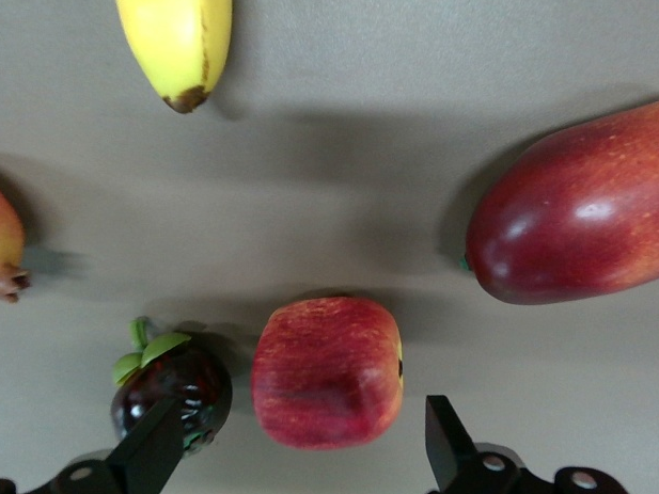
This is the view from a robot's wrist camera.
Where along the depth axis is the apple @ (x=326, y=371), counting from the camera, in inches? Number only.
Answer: 6.7
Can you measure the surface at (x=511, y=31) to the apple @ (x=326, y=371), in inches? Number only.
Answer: 6.1
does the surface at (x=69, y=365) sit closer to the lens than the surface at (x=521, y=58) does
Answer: no
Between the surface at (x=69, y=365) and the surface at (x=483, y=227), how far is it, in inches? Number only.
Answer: 9.9
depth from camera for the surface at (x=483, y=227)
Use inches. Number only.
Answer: 6.3
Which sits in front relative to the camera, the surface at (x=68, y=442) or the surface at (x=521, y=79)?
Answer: surface at (x=521, y=79)
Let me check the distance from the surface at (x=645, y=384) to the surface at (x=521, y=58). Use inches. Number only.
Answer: 7.8
